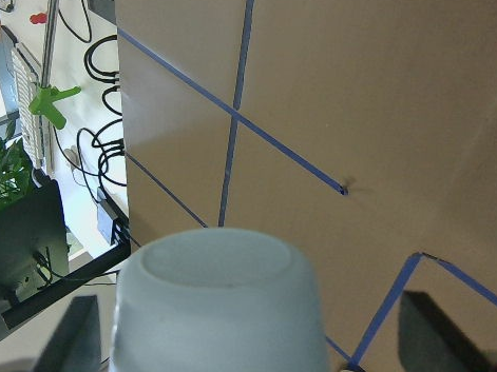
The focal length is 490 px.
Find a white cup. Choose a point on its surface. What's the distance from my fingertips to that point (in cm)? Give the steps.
Where the fingertips would meet: at (246, 304), depth: about 16.0 cm
White cup: at (218, 304), depth: about 11.9 cm
Forward = object depth - fingertip depth = 11.9 - 16.0 = -4.1 cm
Right of the fingertips: about -1.0 cm
Down from the fingertips: about -1.5 cm
Total distance = sqrt(forward^2 + right^2 + down^2) = sqrt((-4.1)^2 + (-1.0)^2 + (-1.5)^2) = 4.5 cm
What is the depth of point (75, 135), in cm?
121.1
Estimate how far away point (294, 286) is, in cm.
13.2
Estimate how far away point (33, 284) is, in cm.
113.3
